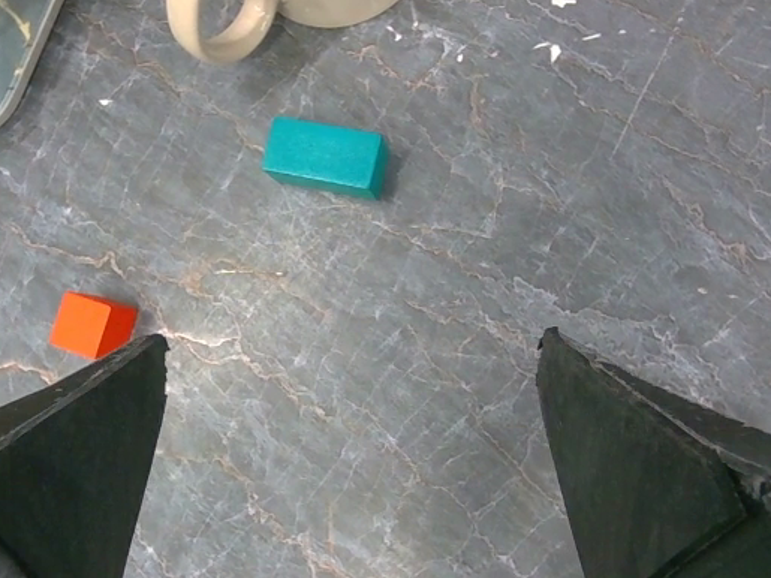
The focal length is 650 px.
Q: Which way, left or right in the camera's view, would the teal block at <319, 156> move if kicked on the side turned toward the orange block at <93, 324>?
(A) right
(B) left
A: A
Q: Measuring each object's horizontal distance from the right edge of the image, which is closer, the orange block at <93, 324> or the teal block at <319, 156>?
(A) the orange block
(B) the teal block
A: B
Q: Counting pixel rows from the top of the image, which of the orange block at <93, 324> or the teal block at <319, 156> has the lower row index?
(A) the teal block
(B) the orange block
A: A
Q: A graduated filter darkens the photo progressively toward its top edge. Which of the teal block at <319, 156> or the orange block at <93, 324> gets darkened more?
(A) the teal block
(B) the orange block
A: A
